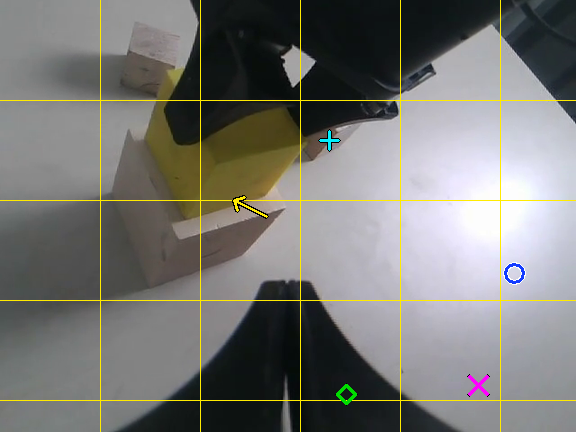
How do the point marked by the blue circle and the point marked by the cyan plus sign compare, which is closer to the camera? the point marked by the cyan plus sign
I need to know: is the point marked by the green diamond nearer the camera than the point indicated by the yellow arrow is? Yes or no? yes
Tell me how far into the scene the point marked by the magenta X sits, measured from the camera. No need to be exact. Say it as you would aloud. three hundred ninety-one millimetres
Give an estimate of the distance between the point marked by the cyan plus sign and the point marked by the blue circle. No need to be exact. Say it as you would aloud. two hundred sixty-one millimetres
